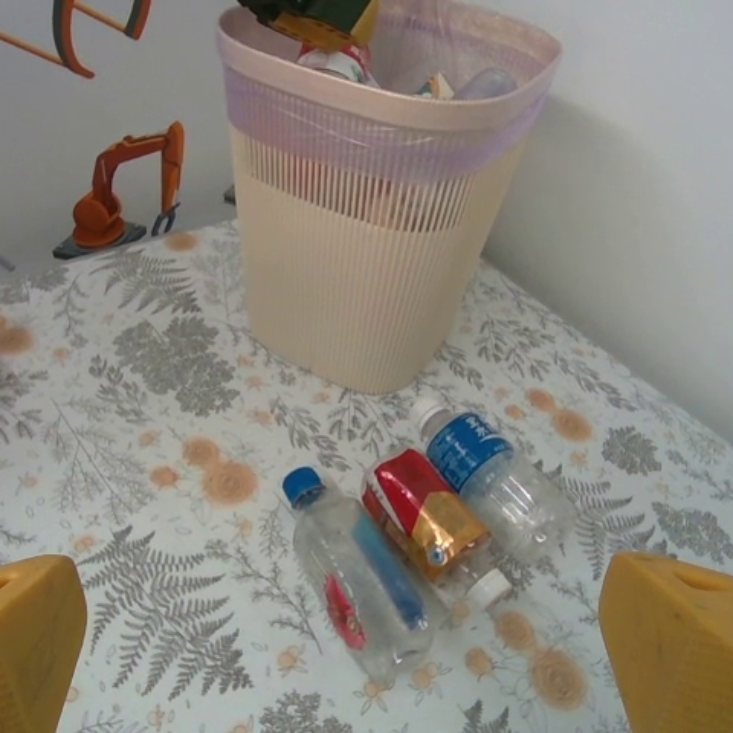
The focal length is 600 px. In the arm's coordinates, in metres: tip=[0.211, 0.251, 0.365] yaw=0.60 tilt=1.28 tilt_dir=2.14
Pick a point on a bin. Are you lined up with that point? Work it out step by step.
Bin: at (370, 190)
Going straight down, the gripper lands: below the picture
Gap right in the picture ≈ 0.034 m
Gap up in the picture ≈ 0.363 m
Picture right, in the arm's axes = (cos(yaw), sin(yaw)) = (cos(0.60), sin(0.60)) = (0.825, 0.565)
Picture up, in the arm's axes = (-sin(yaw), cos(yaw)) = (-0.565, 0.825)
Move = gap right * picture right + gap up * picture up = 0.034 * (0.825, 0.565) + 0.363 * (-0.565, 0.825) = (-0.177, 0.319) m
Target = tip + move = (0.211, 0.251) + (-0.177, 0.319) = (0.034, 0.570) m
Length of the move = sqrt((-0.177)^2 + 0.319^2) = 0.365 m
Lined up (within 0.02 m)? 0.365 >= 0.02, so no
